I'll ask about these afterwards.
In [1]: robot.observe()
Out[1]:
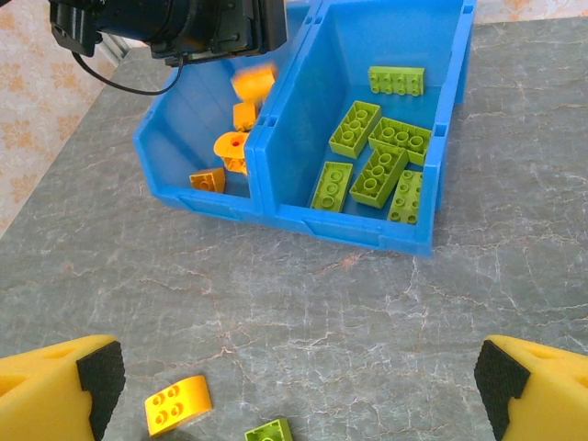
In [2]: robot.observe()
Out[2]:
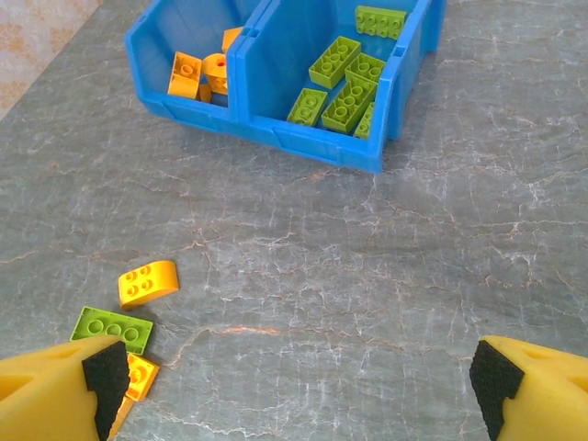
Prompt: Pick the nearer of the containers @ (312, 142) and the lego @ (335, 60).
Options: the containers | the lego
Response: the containers

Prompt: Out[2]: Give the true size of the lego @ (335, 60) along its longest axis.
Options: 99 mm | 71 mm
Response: 71 mm

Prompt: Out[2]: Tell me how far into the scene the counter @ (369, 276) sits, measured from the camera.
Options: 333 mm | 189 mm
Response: 333 mm

